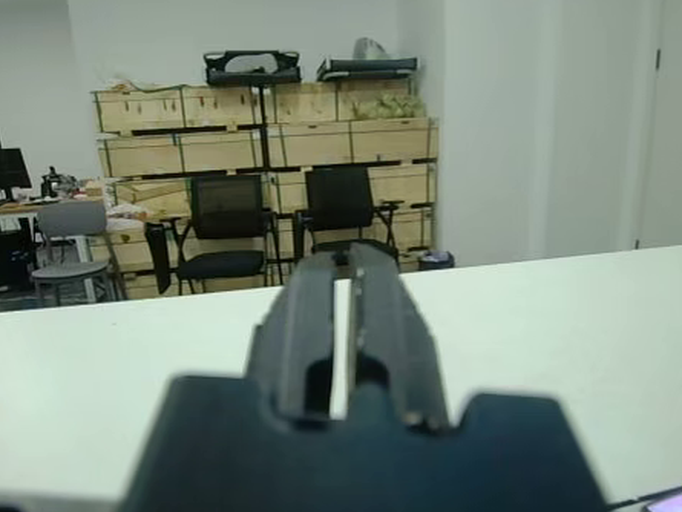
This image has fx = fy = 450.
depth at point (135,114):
3.05 m
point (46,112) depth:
3.98 m
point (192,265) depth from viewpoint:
2.63 m
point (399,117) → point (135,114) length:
1.74 m
